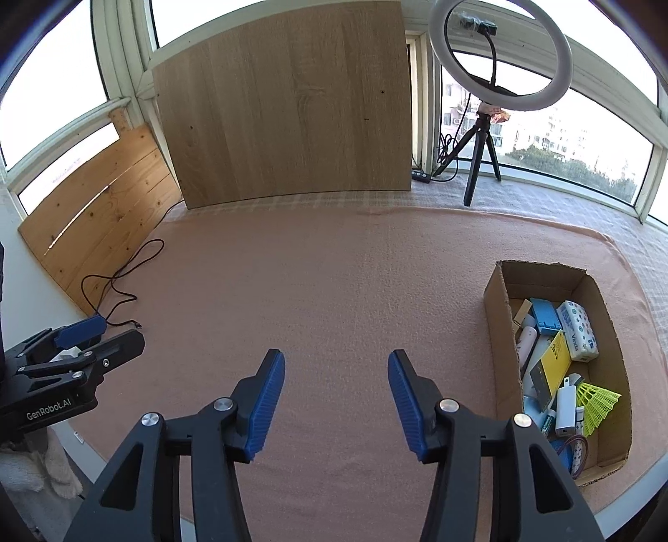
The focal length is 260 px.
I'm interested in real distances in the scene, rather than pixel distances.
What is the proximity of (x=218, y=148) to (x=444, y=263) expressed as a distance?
511 mm

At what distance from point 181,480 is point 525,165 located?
0.924 meters

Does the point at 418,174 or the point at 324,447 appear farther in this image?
the point at 418,174

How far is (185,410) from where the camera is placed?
24.8 cm

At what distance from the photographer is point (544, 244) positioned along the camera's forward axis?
347mm

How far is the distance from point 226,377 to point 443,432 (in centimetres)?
27.2

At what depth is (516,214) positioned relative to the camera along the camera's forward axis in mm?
408

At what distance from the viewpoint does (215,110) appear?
1.316ft

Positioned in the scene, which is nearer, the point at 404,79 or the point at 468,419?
the point at 468,419

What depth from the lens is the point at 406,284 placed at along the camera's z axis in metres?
0.332

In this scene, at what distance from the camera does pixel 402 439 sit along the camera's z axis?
21.2 cm

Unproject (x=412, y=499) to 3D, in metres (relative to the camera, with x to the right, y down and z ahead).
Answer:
(0.071, 0.193, 0.170)

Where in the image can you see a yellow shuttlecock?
[598,401]

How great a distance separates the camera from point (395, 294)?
1.063 feet

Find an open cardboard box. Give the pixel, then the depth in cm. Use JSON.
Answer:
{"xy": [499, 334], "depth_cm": 23.3}

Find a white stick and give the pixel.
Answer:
[565, 407]

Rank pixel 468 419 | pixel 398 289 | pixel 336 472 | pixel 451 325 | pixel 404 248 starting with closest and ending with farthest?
pixel 468 419, pixel 336 472, pixel 451 325, pixel 398 289, pixel 404 248

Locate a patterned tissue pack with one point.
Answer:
(578, 329)

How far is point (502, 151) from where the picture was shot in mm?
487

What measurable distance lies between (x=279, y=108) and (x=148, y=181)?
41.0cm

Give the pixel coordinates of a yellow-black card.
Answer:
[551, 371]

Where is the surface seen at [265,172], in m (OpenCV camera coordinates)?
(-0.149, -0.252, 0.498)

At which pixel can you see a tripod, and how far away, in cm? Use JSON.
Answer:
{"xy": [481, 139], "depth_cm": 38.2}
